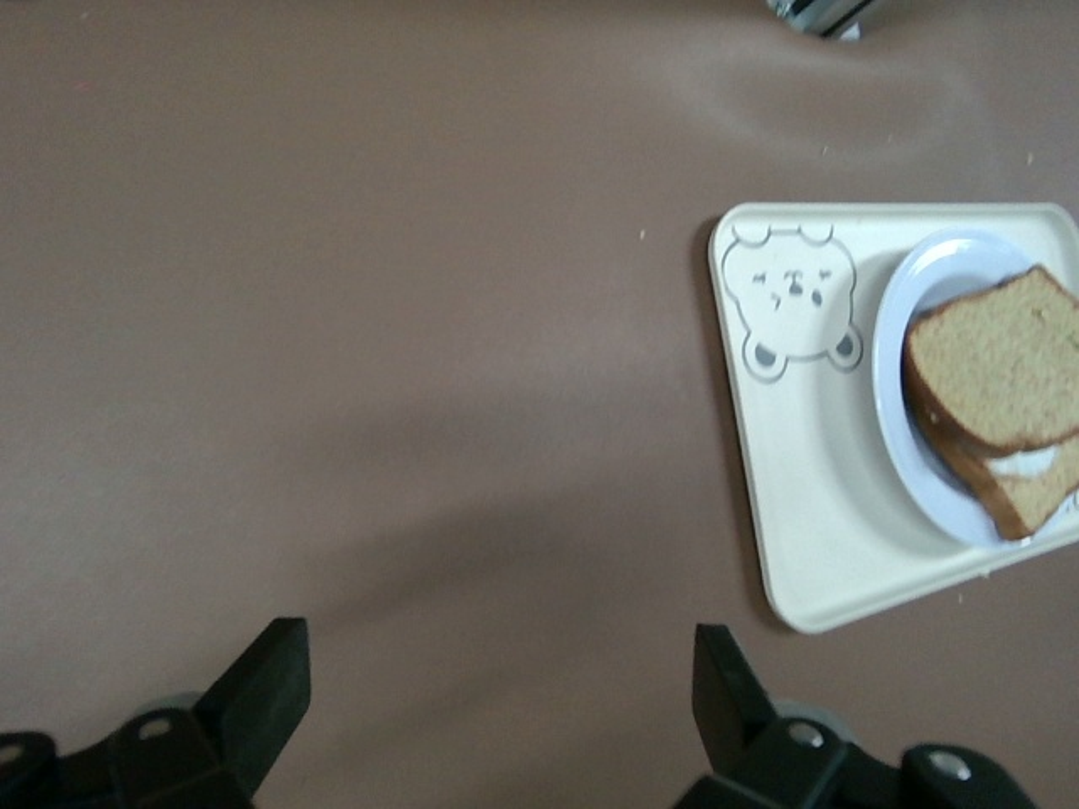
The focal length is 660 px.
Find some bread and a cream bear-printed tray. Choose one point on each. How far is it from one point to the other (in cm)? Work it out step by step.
Bread: at (990, 361), depth ≈ 42.0 cm
Cream bear-printed tray: at (848, 548), depth ≈ 42.6 cm
Offset in the image plane ≈ 15.2 cm
Depth offset = 42.6 - 42.0 = 0.6 cm
Straight-line distance = sqrt(offset in the image plane^2 + depth offset^2) = sqrt(15.2^2 + 0.6^2) = 15.2 cm
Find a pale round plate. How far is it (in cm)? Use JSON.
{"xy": [956, 262], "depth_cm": 45.1}
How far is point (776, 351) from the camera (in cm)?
42.0
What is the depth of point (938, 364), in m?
0.419
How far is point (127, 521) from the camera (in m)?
0.277
